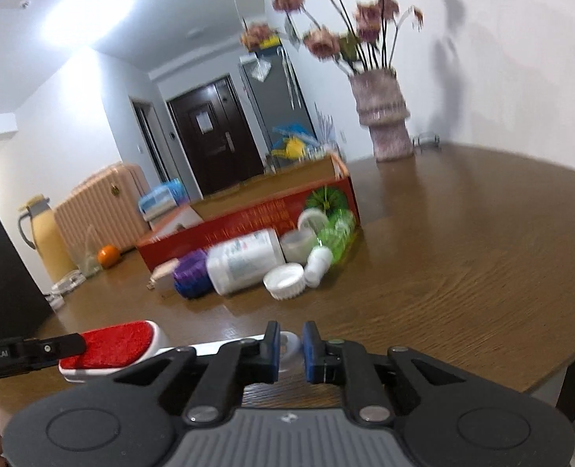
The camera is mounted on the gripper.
If you measured from the camera, would pixel column 318, row 55 or pixel column 103, row 66 be closer?
pixel column 318, row 55

Find the distance between pixel column 491, row 318 and the camera.
16.0 cm

Where along the depth axis is pixel column 253, row 331, counting from the camera?
24.5 cm

How far does pixel column 133, row 262 lie from the point of view of this shot?
62.1 cm

How far is pixel column 338, row 429 from me, looking through this camera?
4.8 cm

